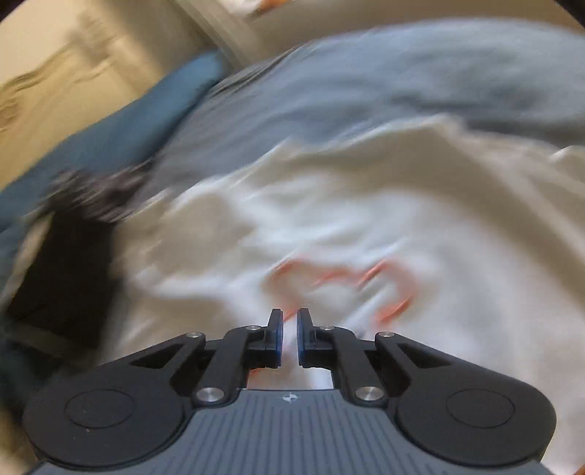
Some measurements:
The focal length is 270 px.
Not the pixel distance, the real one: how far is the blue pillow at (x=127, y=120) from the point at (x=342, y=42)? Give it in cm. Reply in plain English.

Roughly 60.0 cm in a straight line.

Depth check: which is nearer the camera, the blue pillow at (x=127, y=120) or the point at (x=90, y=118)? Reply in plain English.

I'd say the blue pillow at (x=127, y=120).

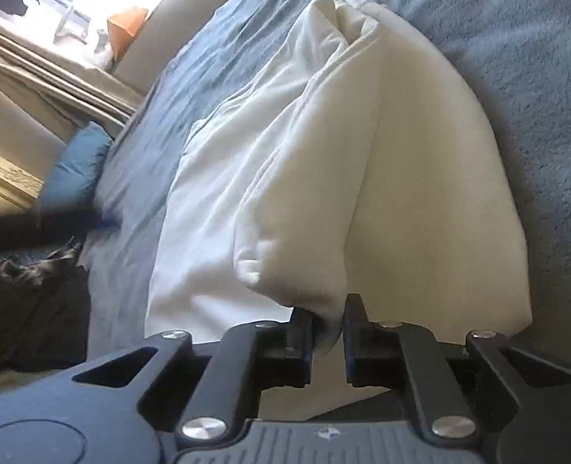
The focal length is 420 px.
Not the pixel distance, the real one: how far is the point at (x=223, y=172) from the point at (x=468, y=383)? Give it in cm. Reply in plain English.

Roughly 22.2 cm in a straight line.

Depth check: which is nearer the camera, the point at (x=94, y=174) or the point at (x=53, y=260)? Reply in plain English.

I'd say the point at (x=53, y=260).

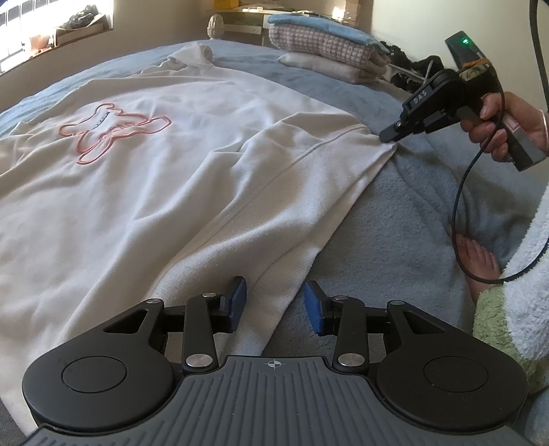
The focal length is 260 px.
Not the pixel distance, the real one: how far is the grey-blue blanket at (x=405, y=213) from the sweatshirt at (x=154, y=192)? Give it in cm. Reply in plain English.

Roughly 24.2 cm in a straight line.

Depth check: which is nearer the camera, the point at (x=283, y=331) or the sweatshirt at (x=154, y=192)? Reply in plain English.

I'd say the point at (x=283, y=331).

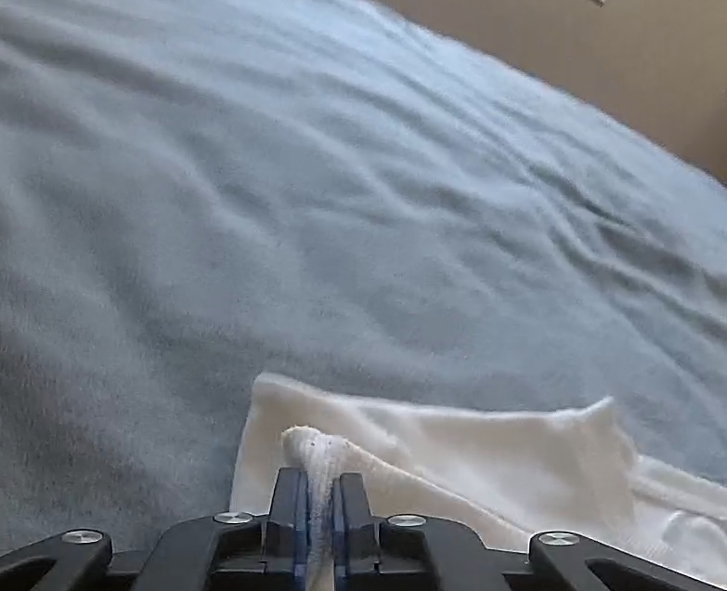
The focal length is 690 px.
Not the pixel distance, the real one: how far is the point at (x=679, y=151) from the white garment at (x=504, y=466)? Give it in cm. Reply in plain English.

Roughly 175.5 cm in a straight line.

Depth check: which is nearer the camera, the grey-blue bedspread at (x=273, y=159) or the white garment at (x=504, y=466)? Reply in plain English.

I'd say the white garment.

